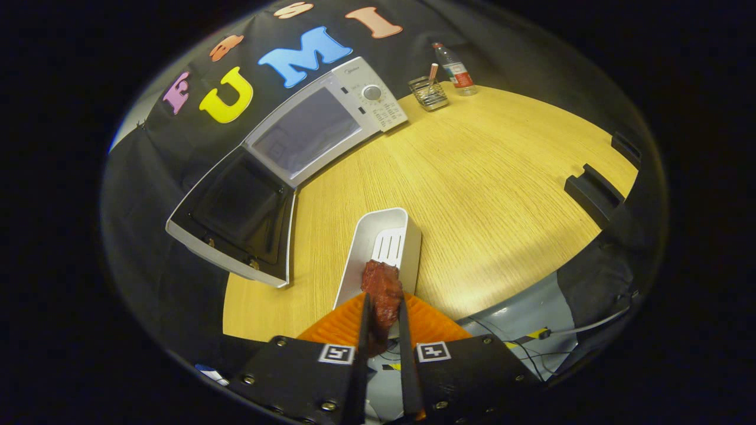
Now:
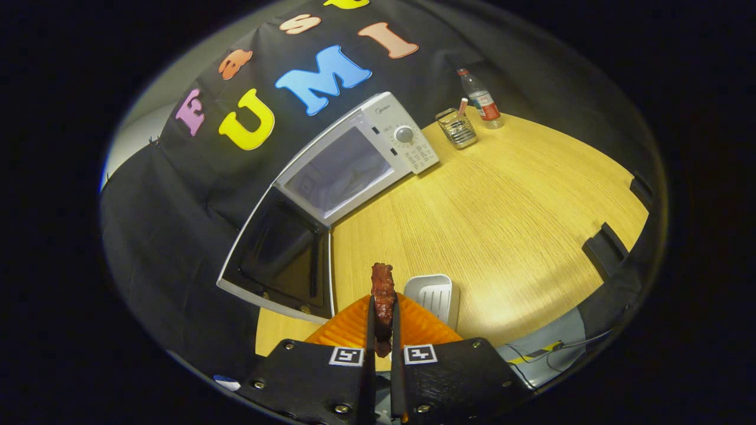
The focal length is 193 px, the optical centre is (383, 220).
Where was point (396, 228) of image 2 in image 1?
[358, 181]
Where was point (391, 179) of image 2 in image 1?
[358, 138]
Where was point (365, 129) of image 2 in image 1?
[334, 89]
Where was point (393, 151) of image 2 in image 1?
[361, 109]
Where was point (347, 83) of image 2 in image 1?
[327, 59]
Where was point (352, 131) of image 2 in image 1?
[322, 91]
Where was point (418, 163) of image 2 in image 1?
[386, 121]
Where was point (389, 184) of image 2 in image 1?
[357, 143]
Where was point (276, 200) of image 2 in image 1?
[242, 159]
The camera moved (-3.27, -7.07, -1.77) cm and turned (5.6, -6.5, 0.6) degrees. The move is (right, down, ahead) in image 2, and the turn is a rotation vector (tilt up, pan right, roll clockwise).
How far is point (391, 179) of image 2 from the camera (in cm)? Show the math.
Match in image 1: (358, 138)
Lens distortion: too large to triangulate
Depth ≈ 49.1 cm
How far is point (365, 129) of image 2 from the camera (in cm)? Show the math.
Match in image 1: (334, 89)
Lens distortion: too large to triangulate
Depth ≈ 39.0 cm
